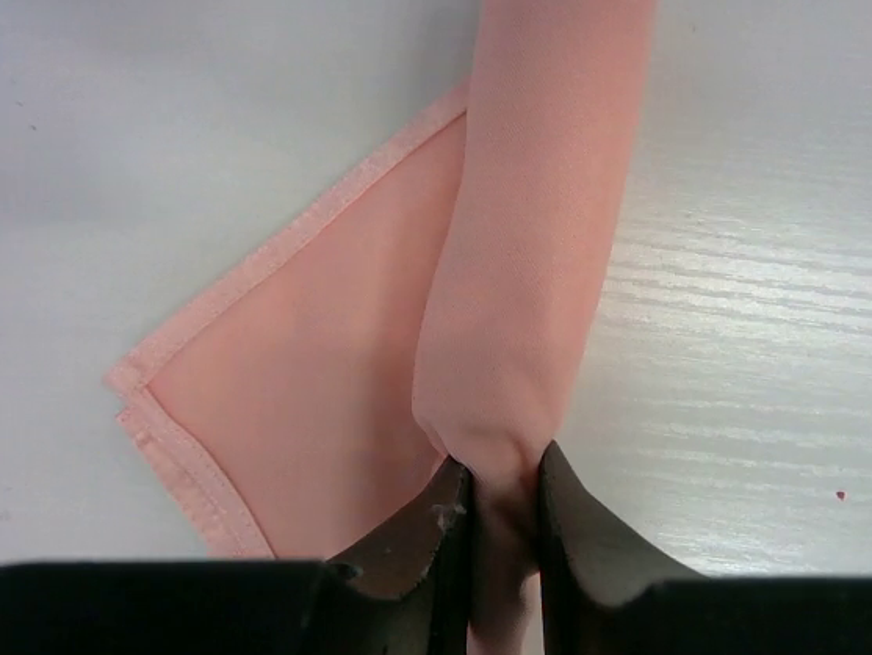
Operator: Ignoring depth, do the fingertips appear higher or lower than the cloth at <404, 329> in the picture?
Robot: Lower.
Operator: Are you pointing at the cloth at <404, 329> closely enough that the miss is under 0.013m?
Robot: No.
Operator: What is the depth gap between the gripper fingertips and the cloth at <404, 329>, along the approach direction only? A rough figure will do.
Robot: Roughly 0.03m.
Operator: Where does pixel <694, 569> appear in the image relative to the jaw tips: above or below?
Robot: Below.
